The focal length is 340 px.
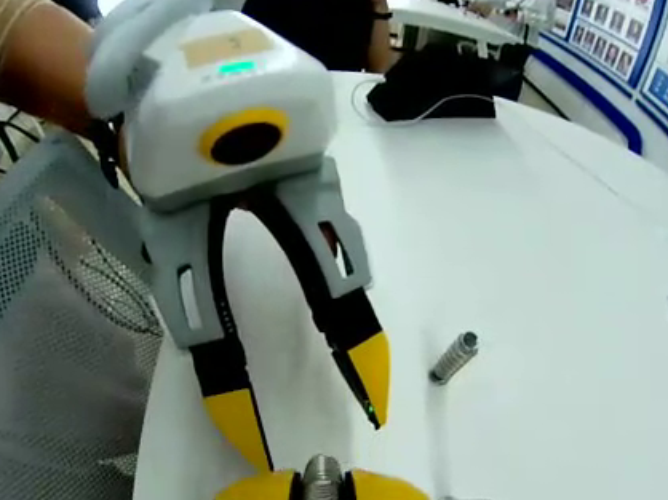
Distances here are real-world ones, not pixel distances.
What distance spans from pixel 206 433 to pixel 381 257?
0.197 m

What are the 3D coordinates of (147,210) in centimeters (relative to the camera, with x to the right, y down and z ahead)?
(-7.7, -2.0, 12.6)

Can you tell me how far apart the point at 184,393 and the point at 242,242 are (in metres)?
0.142

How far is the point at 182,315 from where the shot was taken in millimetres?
126

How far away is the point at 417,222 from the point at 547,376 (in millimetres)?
184

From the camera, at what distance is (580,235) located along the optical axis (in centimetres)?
33.7

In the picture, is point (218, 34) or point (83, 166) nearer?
point (218, 34)

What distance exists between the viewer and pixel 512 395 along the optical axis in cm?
21.1

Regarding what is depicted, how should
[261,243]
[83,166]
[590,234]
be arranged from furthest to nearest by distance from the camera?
[590,234] → [261,243] → [83,166]

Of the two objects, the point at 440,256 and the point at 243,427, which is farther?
the point at 440,256

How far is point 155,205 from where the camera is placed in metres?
0.120

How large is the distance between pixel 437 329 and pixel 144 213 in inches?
8.41

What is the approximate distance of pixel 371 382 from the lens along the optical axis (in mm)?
144

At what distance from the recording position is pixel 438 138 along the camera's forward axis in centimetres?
43.9

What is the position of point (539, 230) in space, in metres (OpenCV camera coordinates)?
(0.231, -0.032, 0.332)

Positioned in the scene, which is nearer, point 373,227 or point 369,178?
point 373,227

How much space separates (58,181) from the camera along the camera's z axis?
0.178 metres

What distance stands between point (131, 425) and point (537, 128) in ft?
2.466

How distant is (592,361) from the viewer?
0.753 ft

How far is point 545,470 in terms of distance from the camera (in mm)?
171

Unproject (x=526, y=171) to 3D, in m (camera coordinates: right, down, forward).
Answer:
(0.268, -0.121, 0.412)

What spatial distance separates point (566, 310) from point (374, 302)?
192 mm

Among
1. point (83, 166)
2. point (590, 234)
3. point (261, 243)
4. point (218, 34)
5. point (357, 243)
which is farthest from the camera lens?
point (590, 234)
